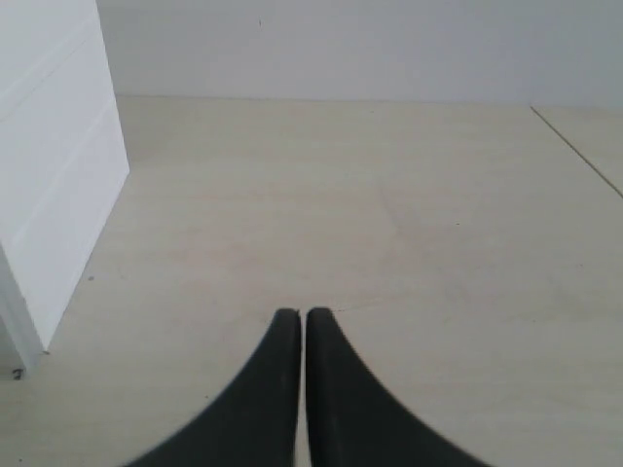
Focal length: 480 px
is the cabinet near (x=53, y=176) behind pixel (x=553, y=40) depth-wise
True or false? -> false
Find the distance between pixel (x=429, y=404) and the cabinet near (x=53, y=176). -> 286mm
From the camera, how far is pixel (x=99, y=412)? -> 277mm
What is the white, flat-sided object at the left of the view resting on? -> The white, flat-sided object is standing on the pale beige surface.
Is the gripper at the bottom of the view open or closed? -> It appears closed.
Find the real distance, not the image one, between pixel (x=128, y=374) and pixel (x=286, y=96). -> 449mm
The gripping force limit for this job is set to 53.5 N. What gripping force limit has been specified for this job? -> 53.5 N
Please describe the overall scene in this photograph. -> The view shows a mostly bare, pale beige surface with a white wall or panel along the far edge. A white, box-like object with flat sides stands at the left, and two dark, tapered gripper fingers extend upward from the bottom centre.
